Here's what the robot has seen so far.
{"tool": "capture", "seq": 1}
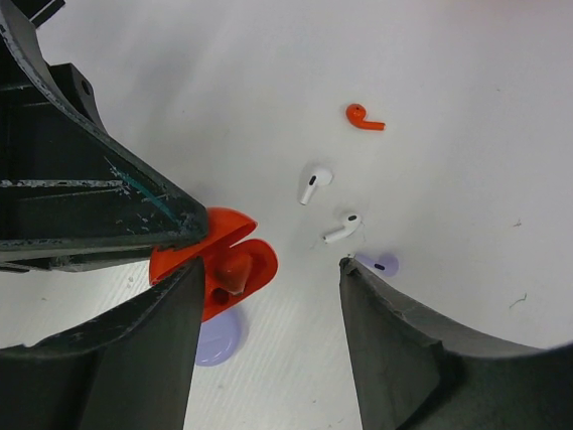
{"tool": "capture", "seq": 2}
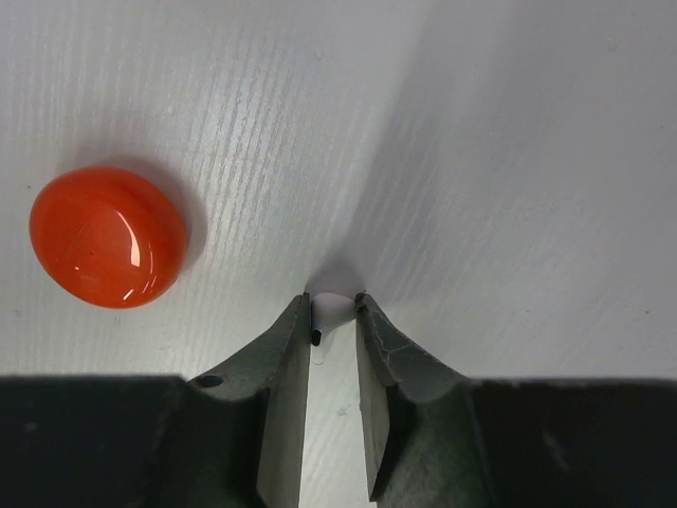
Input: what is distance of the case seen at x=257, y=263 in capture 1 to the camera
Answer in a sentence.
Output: The case seen at x=257, y=263 in capture 1 is at a depth of 0.160 m.
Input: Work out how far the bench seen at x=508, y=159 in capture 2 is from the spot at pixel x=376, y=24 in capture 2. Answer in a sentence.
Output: The spot at pixel x=376, y=24 in capture 2 lies at a distance from the bench seen at x=508, y=159 in capture 2 of about 0.056 m.
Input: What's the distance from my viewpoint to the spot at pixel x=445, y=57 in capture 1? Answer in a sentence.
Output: The spot at pixel x=445, y=57 in capture 1 is at a depth of 0.318 m.
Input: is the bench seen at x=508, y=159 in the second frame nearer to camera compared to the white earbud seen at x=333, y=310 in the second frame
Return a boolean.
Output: true
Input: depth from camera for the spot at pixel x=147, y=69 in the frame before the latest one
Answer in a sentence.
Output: The camera is separated from the spot at pixel x=147, y=69 in the frame before the latest one by 0.312 m.
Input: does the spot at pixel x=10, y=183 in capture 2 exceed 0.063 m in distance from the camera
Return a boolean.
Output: true
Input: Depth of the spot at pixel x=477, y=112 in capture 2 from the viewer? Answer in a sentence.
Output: The scene depth at the spot at pixel x=477, y=112 in capture 2 is 0.122 m.
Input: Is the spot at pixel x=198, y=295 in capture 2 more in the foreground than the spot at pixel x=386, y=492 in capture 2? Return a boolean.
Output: false
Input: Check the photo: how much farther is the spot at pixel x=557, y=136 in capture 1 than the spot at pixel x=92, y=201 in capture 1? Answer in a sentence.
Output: The range offset of the spot at pixel x=557, y=136 in capture 1 beyond the spot at pixel x=92, y=201 in capture 1 is 0.175 m.
